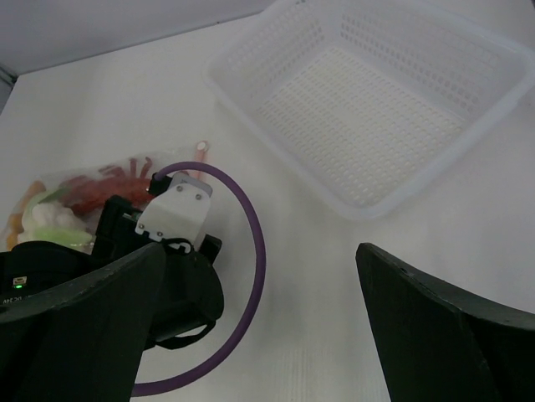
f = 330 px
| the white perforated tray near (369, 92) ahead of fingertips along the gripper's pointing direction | 362 mm |
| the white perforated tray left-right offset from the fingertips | Right: 158 mm |
